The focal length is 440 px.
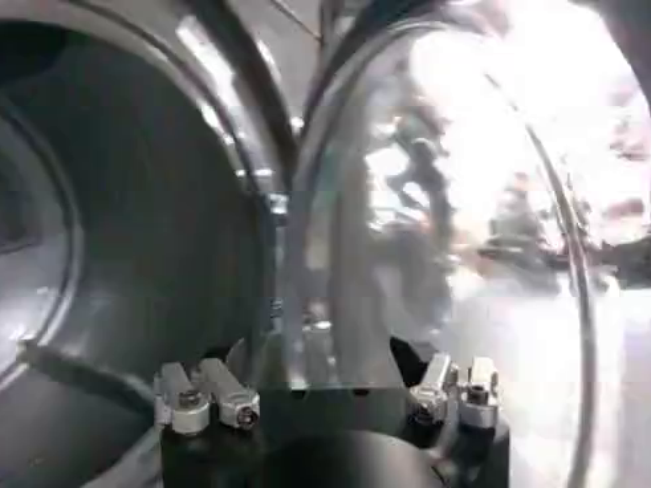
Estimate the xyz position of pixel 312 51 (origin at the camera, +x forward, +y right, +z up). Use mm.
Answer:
(558, -18, 245)

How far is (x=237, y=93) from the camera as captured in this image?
0.47 metres

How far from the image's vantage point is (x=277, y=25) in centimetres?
48.9

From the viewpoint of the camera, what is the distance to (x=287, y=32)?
19.88 inches

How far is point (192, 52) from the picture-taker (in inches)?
16.26

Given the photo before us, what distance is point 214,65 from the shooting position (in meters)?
0.43

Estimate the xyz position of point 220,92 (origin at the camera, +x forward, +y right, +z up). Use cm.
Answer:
(45.4, -11.0, 15.9)

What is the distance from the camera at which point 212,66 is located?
1.419ft

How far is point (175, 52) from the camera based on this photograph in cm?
40.4

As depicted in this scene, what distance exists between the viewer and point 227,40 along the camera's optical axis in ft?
1.41

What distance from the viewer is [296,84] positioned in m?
0.53

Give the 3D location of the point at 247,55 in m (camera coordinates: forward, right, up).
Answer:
(0.451, -0.082, 0.195)
